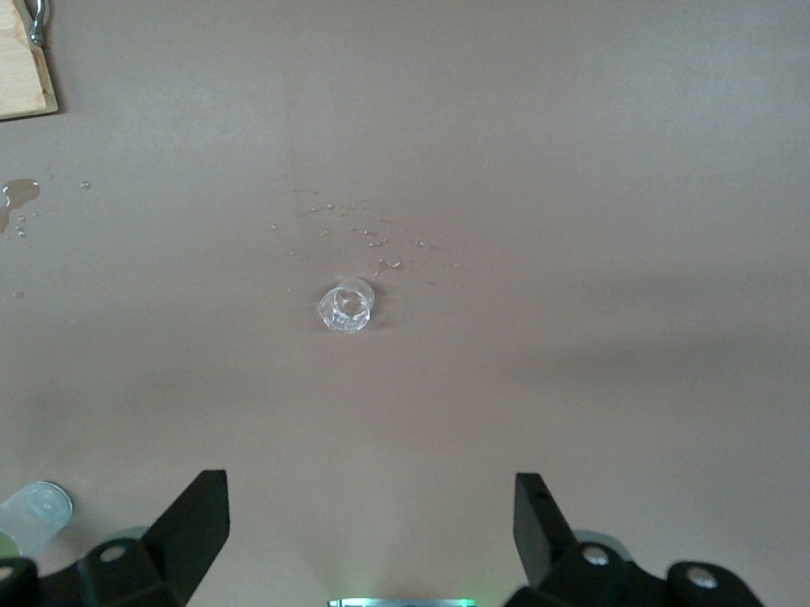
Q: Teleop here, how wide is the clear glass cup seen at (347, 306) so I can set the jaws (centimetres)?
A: 6.7 centimeters
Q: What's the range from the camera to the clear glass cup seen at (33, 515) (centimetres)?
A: 58.7 centimeters
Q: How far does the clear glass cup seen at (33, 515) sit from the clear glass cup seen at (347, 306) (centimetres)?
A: 46.3 centimeters
